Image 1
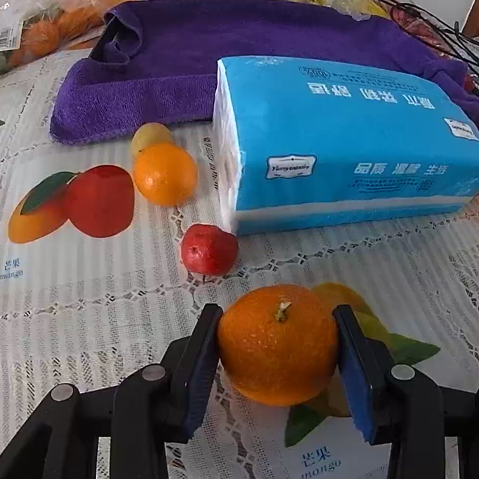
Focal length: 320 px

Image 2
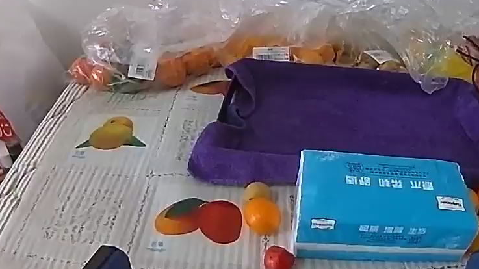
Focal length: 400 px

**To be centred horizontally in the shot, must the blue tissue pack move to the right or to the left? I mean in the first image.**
left

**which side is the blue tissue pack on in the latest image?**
right

